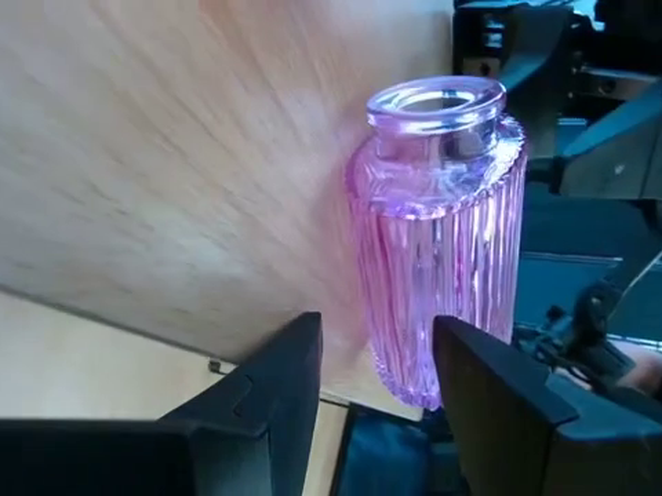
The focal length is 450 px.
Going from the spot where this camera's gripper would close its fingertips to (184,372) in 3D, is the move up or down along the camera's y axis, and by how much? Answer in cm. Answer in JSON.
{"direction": "down", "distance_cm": 5.8}

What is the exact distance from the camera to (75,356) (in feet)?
0.686

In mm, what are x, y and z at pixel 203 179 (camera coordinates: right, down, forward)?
(-19, -10, 68)

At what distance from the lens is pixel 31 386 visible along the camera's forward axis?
19.1 centimetres

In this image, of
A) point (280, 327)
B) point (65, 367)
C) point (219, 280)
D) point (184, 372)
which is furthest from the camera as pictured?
point (184, 372)

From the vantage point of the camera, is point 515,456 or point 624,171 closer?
point 515,456

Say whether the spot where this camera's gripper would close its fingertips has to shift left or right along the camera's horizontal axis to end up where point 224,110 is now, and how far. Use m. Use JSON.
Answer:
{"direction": "left", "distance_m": 0.028}

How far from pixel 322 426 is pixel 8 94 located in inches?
19.14

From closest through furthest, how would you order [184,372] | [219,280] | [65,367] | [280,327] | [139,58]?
1. [139,58]
2. [219,280]
3. [280,327]
4. [65,367]
5. [184,372]

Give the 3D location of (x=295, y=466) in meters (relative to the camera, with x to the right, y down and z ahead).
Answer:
(-0.006, 0.037, 0.075)

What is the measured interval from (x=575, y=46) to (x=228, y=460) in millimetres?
204

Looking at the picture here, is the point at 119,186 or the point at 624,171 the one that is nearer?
the point at 119,186

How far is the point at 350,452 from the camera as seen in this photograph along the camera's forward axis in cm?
57.7

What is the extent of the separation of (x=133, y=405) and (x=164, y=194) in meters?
0.222

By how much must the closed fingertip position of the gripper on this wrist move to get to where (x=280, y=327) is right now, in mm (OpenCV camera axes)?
(-22, -3, -13)

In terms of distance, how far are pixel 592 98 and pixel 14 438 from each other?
209 mm

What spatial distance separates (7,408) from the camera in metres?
0.183

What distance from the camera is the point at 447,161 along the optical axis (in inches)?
4.05

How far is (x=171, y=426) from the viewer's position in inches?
1.38

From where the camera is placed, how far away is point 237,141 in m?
0.074

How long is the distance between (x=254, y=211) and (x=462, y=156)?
5.2 cm

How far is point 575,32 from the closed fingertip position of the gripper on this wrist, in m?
0.155

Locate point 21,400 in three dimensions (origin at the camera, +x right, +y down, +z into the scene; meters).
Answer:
(-0.131, 0.065, 0.188)

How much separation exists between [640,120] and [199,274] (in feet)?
0.422

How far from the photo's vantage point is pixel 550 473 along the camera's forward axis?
58mm

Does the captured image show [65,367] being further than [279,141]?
Yes

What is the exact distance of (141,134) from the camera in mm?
57
